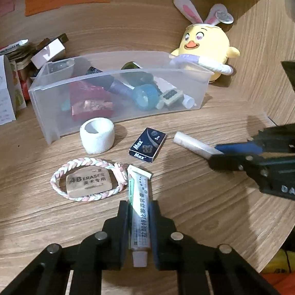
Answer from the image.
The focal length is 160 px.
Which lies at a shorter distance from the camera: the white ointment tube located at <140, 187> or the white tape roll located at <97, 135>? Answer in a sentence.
Of the white ointment tube located at <140, 187> and the white tape roll located at <97, 135>, the shallower in depth is the white ointment tube.
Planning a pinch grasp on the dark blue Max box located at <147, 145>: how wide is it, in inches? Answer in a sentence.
The breadth of the dark blue Max box located at <147, 145> is about 1.2 inches.
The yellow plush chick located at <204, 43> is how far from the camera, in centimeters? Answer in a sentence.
The yellow plush chick located at <204, 43> has a depth from the camera of 27.4 centimeters.
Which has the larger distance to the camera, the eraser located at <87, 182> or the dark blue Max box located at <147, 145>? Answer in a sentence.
Out of the eraser located at <87, 182> and the dark blue Max box located at <147, 145>, the one further from the camera is the dark blue Max box.
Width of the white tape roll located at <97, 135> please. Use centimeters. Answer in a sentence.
Side to side, the width of the white tape roll located at <97, 135> is about 3.8 centimeters.
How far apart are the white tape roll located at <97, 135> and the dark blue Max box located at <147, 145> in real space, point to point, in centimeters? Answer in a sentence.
The Euclidean distance from the white tape roll located at <97, 135> to the dark blue Max box located at <147, 145> measures 5.7 centimeters.
